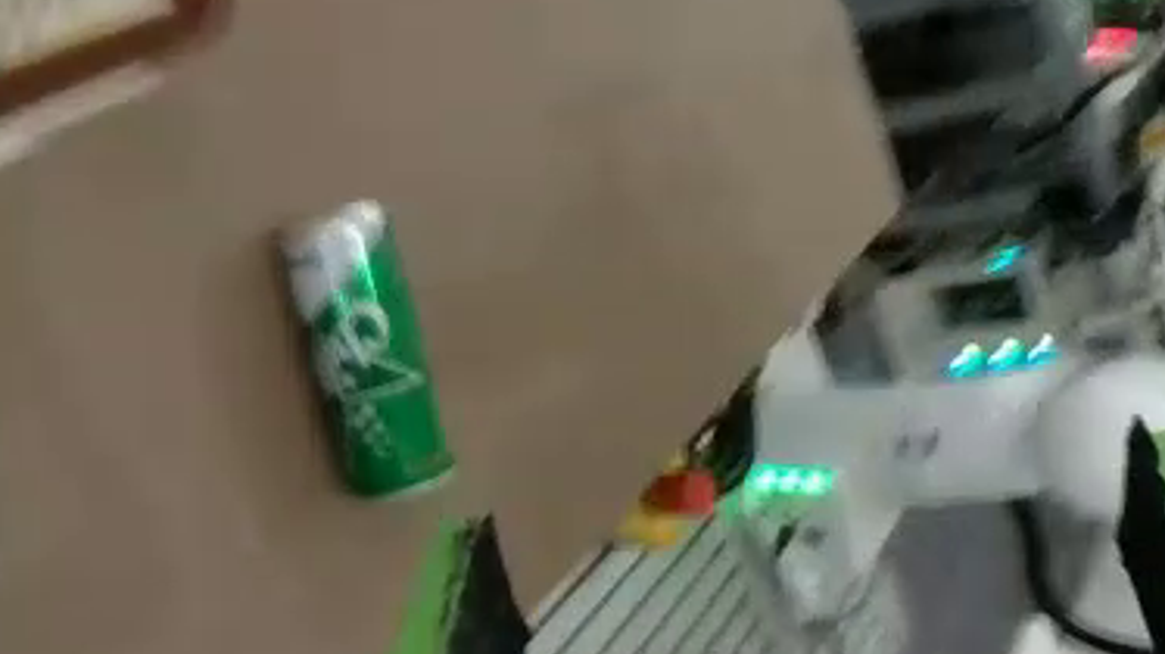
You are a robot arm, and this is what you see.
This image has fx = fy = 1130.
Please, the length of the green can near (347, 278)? The physical length of the green can near (347, 278) comes to roughly 13.2 cm.
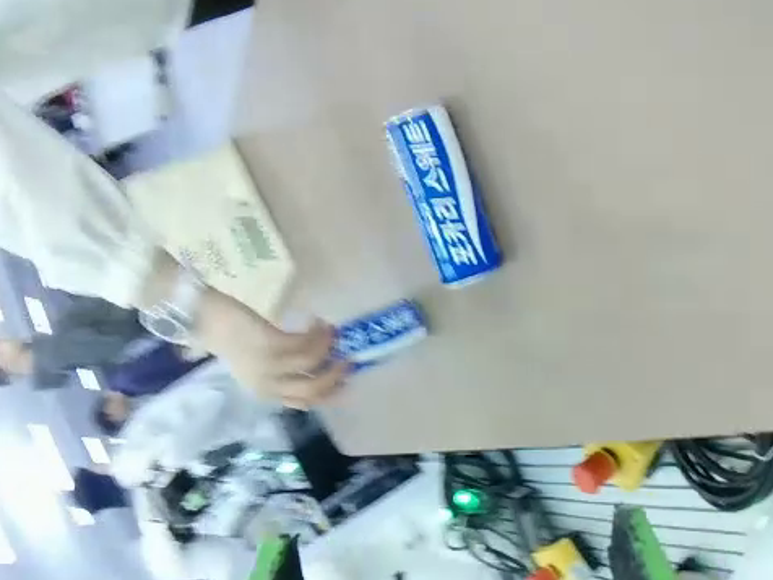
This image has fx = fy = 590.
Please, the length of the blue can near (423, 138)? The physical length of the blue can near (423, 138) comes to roughly 13.4 cm.
